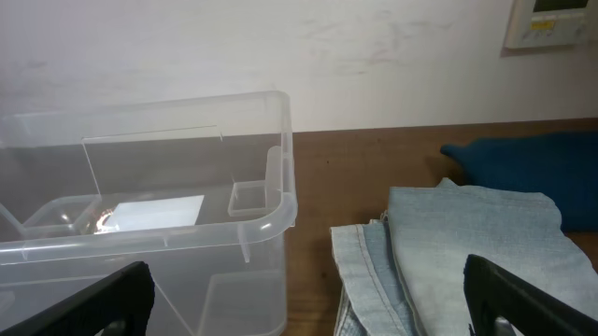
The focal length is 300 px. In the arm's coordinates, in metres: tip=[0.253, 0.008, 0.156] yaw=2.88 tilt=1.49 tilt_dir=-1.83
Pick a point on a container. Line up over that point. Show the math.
Container: pixel (152, 183)
Going straight down, the gripper lands: below the image
Error right in the image ≈ -0.234 m
Error up in the image ≈ 0.325 m
Image right, in the arm's axes = (cos(yaw), sin(yaw)) = (cos(2.88), sin(2.88)) = (-0.966, 0.259)
Image up, in the arm's axes = (-sin(yaw), cos(yaw)) = (-0.259, -0.966)
Move = error right · image right + error up · image up = -0.234 · (-0.966, 0.259) + 0.325 · (-0.259, -0.966) = (0.142, -0.375) m
Target = tip + move = (0.253, 0.008) + (0.142, -0.375) = (0.395, -0.367) m
Distance to move = √(0.142² + (-0.375)²) = 0.401 m
Lined up already (within 0.02 m)? 0.401 ≥ 0.02, so no
